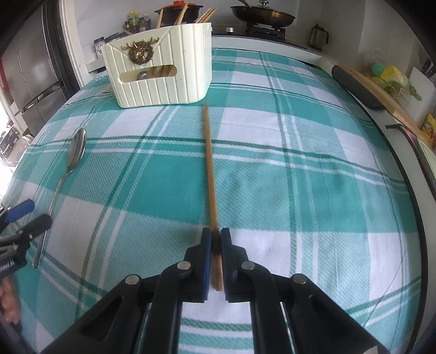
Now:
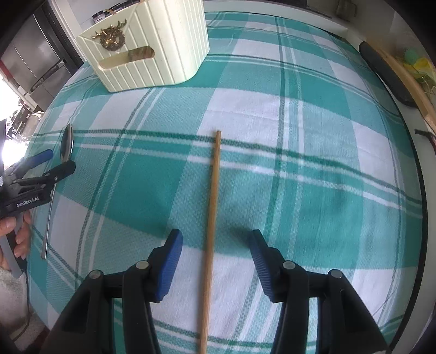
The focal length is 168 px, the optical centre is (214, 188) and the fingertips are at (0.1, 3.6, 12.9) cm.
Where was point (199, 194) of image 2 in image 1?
[228, 182]
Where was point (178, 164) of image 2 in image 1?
[204, 161]
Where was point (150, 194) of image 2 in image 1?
[180, 186]
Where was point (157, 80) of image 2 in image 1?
[173, 98]
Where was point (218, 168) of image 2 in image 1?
[241, 162]
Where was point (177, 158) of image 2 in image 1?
[203, 156]
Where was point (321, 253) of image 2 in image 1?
[338, 221]
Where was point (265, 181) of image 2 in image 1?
[280, 170]
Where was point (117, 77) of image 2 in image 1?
[134, 92]
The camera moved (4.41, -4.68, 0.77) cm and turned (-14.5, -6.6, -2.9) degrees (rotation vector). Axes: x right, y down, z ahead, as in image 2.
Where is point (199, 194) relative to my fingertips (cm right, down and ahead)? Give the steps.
Same point in image 1: (228, 182)
Lens distortion: small
With the camera's turn undone = (228, 182) rotated by (14.5, 6.6, 2.9) degrees = (250, 139)
Parallax in y = 139 - 194 = -55 px
Pixels from centre = 139 - 188 = -49 px
Depth = (focal length × move down - pixels from centre × move ahead) / parallax = (168 × (-4.68) - (-49) × 0.77) / (-55) = (-786.24 - (-37.73)) / (-55) = -748.51 / (-55) = 13.6 cm
Right of the camera = (x - centre x) × depth / focal length = (199 - 214) × 13.6 / 168 = -1.2 cm
Down from the camera = (y - centre y) × depth / focal length = (194 - 188) × 13.6 / 168 = 0.5 cm
Offset = (right, down, depth) - fingertips = (-1.2, 0.5, 13.6) - (0.1, 3.6, 12.9) = (-1.3, -3.1, 0.7) cm
If I closed now, would that point be between the fingertips? no
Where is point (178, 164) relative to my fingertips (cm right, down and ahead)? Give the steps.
Same point in image 1: (204, 161)
Lens distortion: small
With the camera's turn undone = (204, 161) rotated by (14.5, 6.6, 2.9) degrees = (226, 114)
Parallax in y = 114 - 164 = -50 px
Pixels from centre = 114 - 188 = -74 px
Depth = (focal length × move down - pixels from centre × move ahead) / parallax = (168 × (-4.68) - (-74) × 0.77) / (-50) = (-786.24 - (-56.98)) / (-50) = -729.26 / (-50) = 14.6 cm
Right of the camera = (x - centre x) × depth / focal length = (178 - 214) × 14.6 / 168 = -3.1 cm
Down from the camera = (y - centre y) × depth / focal length = (164 - 188) × 14.6 / 168 = -2.1 cm
Offset = (right, down, depth) - fingertips = (-3.1, -2.1, 14.6) - (0.1, 3.6, 12.9) = (-3.2, -5.7, 1.7) cm
If I closed now, would that point be between the fingertips? no
